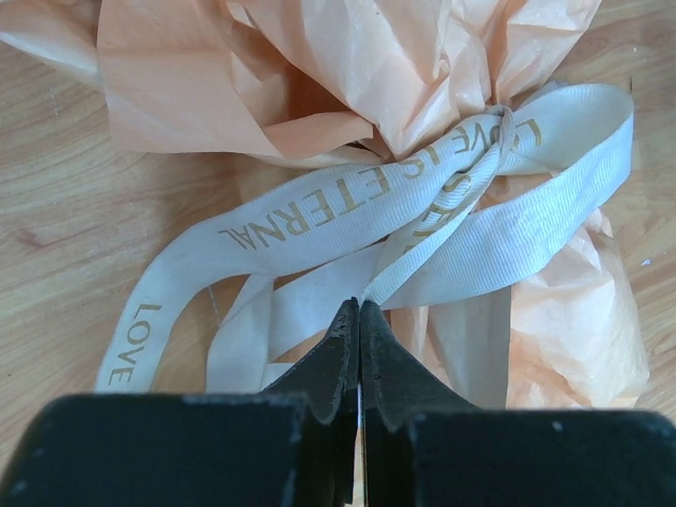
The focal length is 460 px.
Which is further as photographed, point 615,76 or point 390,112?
point 615,76

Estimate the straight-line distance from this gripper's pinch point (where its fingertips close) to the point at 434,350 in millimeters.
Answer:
67

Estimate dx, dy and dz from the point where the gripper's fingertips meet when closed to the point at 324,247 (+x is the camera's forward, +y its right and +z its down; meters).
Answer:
(-0.015, -0.011, -0.021)

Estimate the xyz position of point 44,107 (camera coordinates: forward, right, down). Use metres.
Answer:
(0.158, -0.098, -0.049)

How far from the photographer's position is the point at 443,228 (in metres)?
0.127

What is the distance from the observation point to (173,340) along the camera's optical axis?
187 millimetres

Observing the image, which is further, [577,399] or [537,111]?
[577,399]

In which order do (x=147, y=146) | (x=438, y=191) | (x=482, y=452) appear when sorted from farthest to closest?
1. (x=438, y=191)
2. (x=147, y=146)
3. (x=482, y=452)

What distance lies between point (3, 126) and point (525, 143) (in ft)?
0.549

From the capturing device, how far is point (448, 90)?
125 mm

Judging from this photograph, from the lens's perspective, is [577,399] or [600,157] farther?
[577,399]

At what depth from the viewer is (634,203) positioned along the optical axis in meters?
0.247

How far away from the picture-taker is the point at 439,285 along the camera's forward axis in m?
0.139

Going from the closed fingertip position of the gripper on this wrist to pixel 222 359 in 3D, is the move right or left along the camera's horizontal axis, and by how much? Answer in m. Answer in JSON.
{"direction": "left", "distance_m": 0.054}

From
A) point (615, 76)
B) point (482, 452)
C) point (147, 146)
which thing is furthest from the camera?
point (615, 76)

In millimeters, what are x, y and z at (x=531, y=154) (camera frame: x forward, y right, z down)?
(132, 57, -29)

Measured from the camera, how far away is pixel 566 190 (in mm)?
127

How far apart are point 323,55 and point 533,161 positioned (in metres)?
0.068

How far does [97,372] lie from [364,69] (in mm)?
150

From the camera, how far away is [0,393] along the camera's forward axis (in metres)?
0.172

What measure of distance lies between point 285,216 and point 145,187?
71 mm

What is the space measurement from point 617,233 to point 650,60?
0.093 m

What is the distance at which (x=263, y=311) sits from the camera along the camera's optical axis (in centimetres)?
18.1

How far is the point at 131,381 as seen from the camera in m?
0.178

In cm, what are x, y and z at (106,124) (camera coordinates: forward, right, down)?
(16.5, -8.1, -4.5)

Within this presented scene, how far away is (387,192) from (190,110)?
53mm

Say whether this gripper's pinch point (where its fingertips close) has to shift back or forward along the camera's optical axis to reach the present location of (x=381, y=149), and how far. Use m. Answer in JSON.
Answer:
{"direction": "back", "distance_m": 0.023}
